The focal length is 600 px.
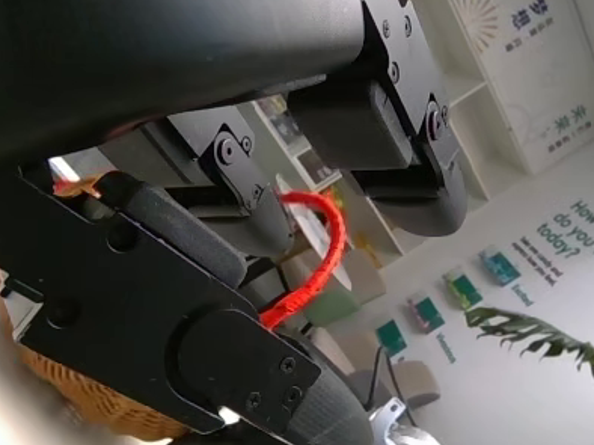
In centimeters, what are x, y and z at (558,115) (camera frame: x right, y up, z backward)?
(174.4, 71.6, -382.1)

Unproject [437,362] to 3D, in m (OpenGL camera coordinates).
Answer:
(0.803, -0.799, -3.339)

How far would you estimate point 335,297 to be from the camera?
3.458 m

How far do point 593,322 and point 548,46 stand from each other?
1762 mm

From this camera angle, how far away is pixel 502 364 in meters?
3.064

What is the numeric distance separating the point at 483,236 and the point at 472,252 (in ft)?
0.515

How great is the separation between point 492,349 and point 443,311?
47.8 cm

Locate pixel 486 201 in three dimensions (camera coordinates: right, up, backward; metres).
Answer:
(1.336, 0.149, -4.109)

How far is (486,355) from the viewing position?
124.94 inches

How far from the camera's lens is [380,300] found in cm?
402.4

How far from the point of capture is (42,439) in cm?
37.8

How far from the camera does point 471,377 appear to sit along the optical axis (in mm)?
3122

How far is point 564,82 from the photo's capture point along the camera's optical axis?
12.199 feet

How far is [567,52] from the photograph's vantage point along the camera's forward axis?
3627 millimetres

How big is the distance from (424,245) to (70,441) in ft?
12.901

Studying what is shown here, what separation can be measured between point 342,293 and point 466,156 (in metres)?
1.441

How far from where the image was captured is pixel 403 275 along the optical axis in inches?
161.04

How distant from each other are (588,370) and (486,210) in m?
1.532
